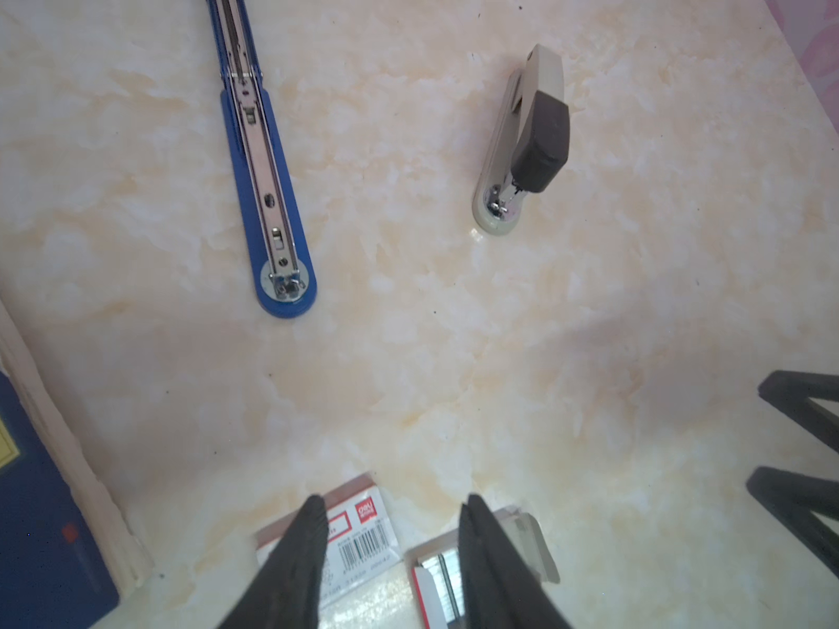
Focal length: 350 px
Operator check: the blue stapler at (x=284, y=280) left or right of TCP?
left
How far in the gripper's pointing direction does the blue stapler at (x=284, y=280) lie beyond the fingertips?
approx. 13.0 cm
